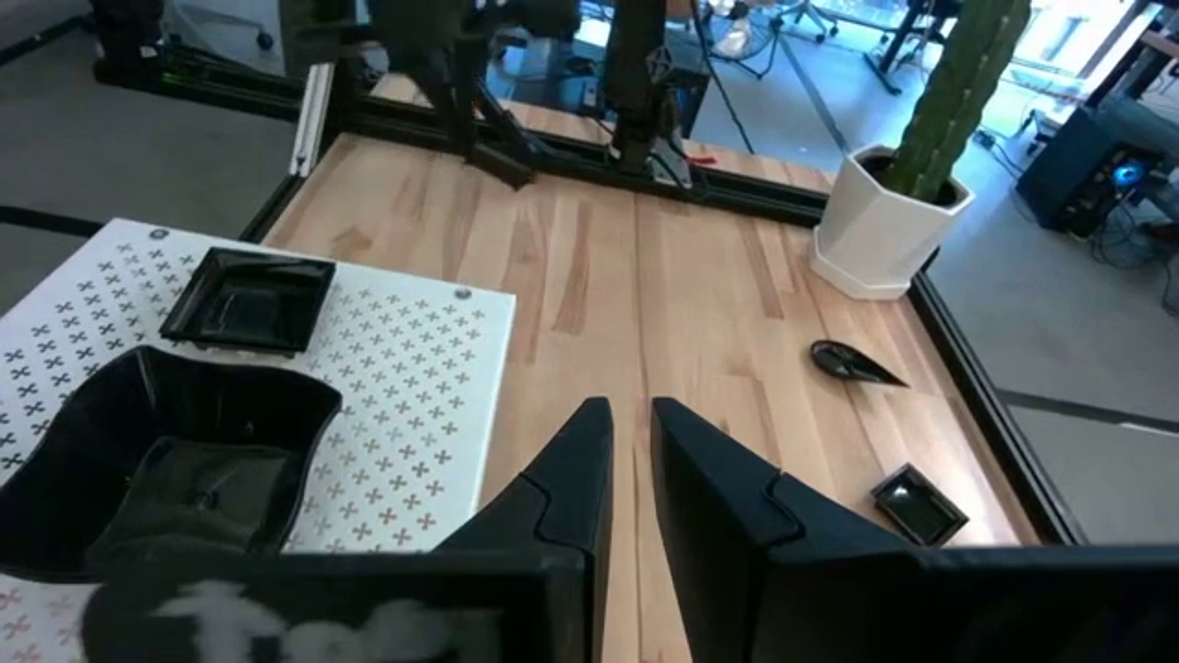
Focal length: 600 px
teleop here, will the square mini plate at (247, 306) fit between the pads at 3.9 inches open?
yep
Estimate how far from the lens the square mini plate at (247, 306) is. Report lengths in inches.
Along the camera's viewing axis, the square mini plate at (247, 306) is 11.6 inches out.
